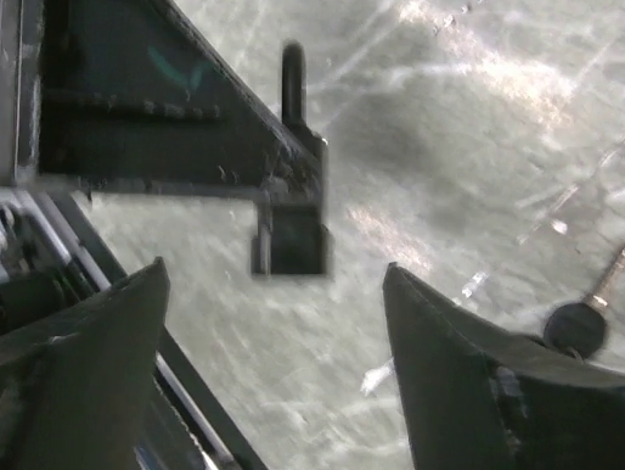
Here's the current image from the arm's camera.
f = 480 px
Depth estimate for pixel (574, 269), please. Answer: ~9.6 in
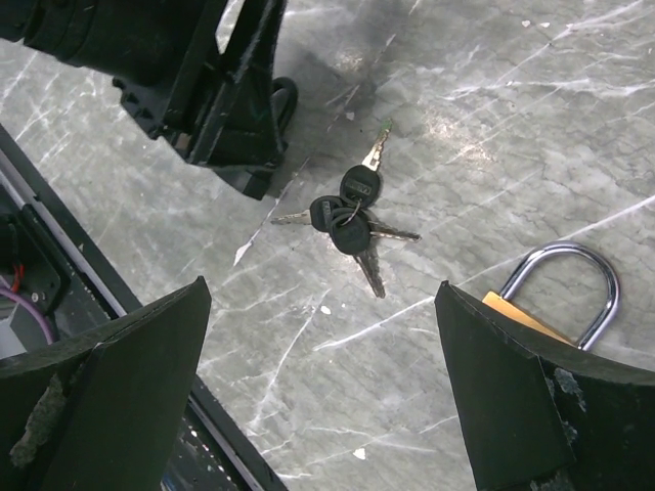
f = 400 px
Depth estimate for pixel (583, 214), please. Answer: ~9.0 in
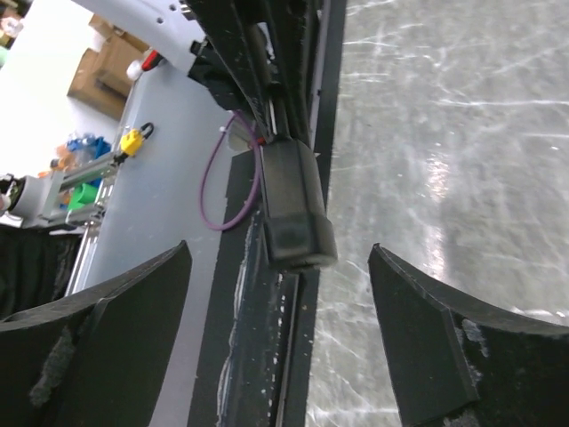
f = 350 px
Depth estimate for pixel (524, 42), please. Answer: ~12.2 in
